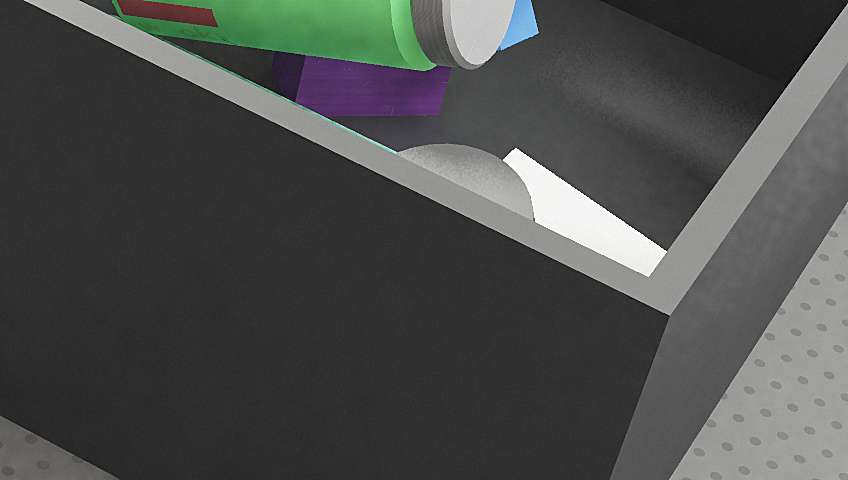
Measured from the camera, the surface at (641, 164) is 109 cm away.
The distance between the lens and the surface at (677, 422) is 89 cm.
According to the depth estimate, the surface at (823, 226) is 105 cm from the camera.
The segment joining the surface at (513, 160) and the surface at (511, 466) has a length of 16 cm.
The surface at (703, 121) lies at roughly 112 cm from the camera.
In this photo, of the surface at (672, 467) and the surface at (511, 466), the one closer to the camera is the surface at (511, 466).
